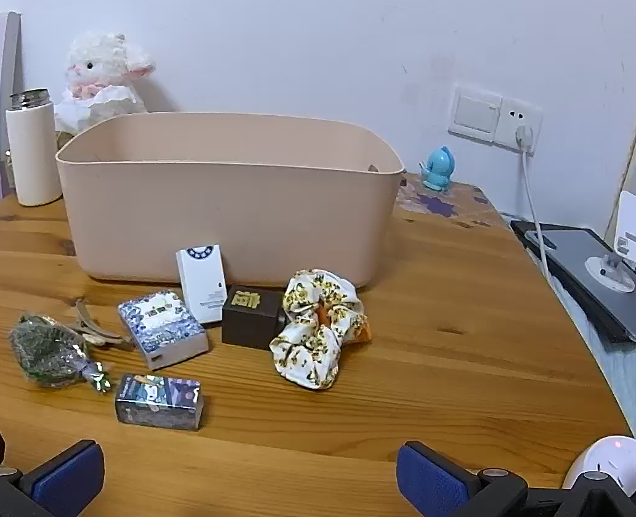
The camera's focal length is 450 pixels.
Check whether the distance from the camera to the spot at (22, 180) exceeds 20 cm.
yes
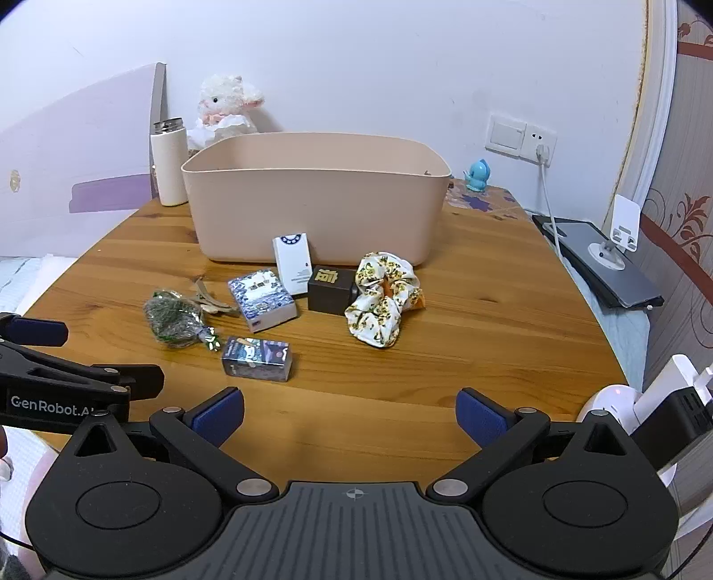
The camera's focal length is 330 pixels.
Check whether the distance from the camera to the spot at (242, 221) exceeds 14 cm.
yes
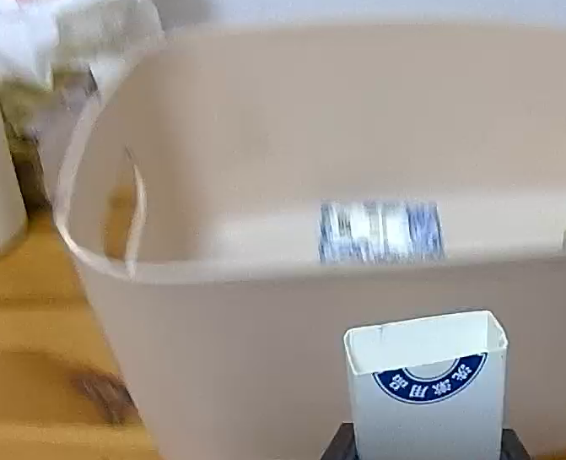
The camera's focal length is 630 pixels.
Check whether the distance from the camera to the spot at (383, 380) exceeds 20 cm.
no
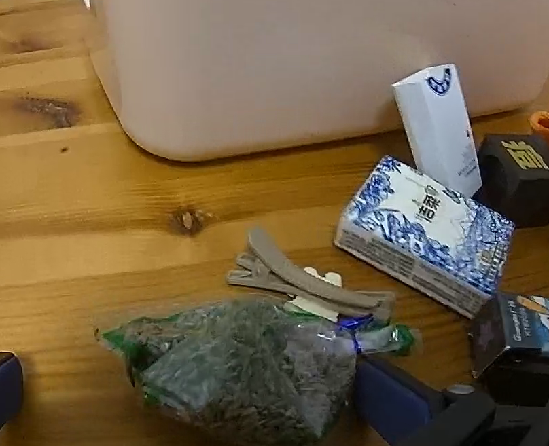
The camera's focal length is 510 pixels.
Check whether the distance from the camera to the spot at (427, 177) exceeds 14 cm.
yes
